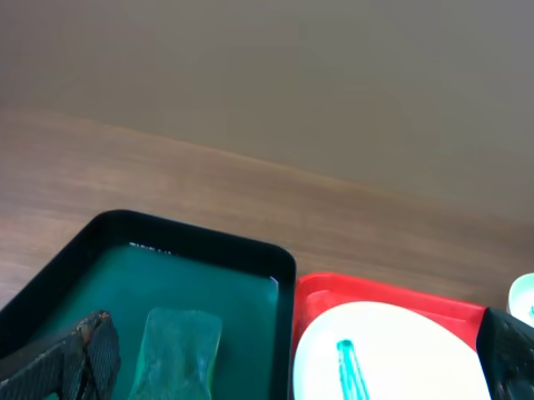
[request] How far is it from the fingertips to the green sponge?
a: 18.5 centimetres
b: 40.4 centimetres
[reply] a
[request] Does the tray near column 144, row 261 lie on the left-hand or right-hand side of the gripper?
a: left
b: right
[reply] a
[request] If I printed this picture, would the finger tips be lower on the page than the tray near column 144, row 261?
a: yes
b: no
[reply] a
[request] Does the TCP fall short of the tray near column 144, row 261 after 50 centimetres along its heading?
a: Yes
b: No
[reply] b
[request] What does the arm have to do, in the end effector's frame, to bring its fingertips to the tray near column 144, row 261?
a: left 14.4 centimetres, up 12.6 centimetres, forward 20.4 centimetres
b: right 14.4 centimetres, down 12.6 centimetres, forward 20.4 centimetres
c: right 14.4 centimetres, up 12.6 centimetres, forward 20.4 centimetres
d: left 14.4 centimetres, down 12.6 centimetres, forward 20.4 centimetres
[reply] d
